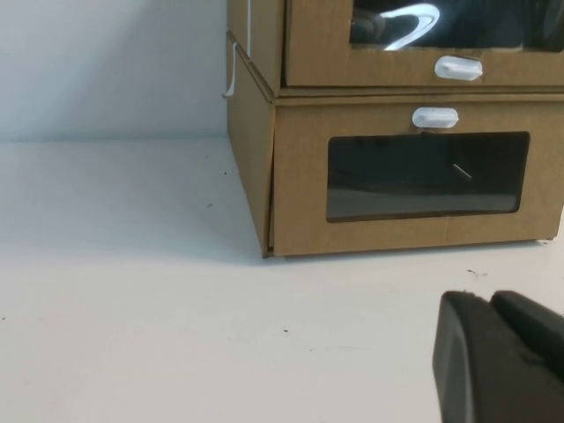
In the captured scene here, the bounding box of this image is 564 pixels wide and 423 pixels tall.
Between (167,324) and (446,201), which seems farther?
(446,201)

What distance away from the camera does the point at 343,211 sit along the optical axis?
41.4 cm

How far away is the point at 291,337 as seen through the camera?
0.334 metres

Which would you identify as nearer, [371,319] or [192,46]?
[371,319]

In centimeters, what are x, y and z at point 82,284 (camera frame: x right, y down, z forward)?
(-13.6, 4.6, 37.7)

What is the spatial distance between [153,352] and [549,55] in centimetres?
35.0

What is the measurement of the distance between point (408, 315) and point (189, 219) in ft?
0.691

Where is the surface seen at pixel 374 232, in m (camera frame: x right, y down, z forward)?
(0.078, 0.011, 0.422)

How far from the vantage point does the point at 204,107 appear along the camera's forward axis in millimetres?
695

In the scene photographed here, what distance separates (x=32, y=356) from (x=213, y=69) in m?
0.458

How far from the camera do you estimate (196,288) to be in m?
0.377

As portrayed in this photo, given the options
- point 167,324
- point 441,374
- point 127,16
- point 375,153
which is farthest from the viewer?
point 127,16

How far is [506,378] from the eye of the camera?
79 mm

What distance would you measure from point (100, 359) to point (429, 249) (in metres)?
0.270

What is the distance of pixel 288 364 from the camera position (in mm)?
312

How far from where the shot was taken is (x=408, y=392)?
0.975 feet

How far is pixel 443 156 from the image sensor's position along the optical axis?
16.74 inches

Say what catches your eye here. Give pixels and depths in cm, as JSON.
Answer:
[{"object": "tabletop", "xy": [132, 292], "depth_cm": 37.0}]
